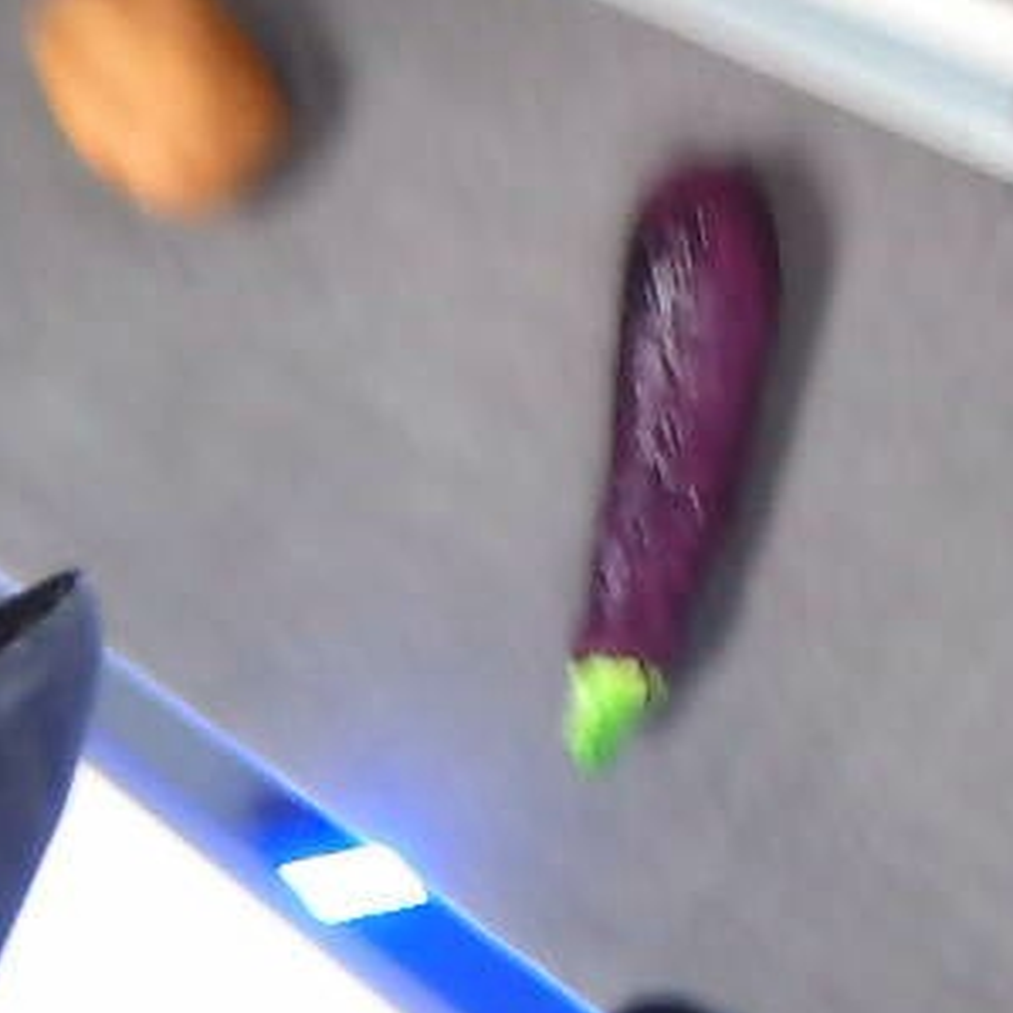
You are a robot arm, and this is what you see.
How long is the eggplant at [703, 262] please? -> Approx. 155 millimetres
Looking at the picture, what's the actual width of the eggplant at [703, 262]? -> Approx. 36 millimetres
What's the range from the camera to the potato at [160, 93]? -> Approx. 450 millimetres
